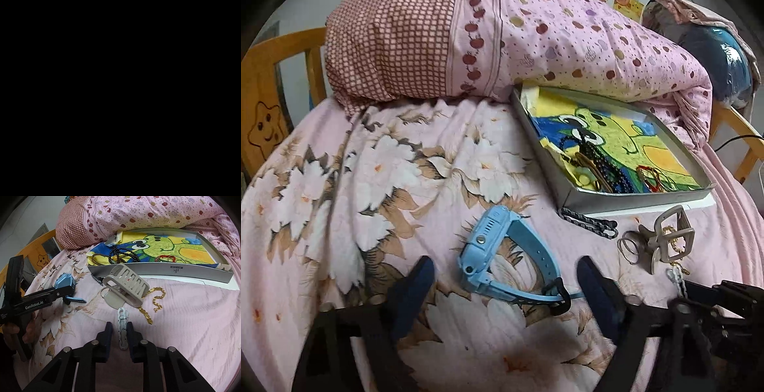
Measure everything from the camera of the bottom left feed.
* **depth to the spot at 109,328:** 105 millimetres
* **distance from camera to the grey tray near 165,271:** 143 millimetres
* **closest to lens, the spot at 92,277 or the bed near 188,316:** The bed near 188,316
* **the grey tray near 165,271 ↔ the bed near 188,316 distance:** 87 millimetres
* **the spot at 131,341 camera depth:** 82 millimetres
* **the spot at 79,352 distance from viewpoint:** 70 millimetres
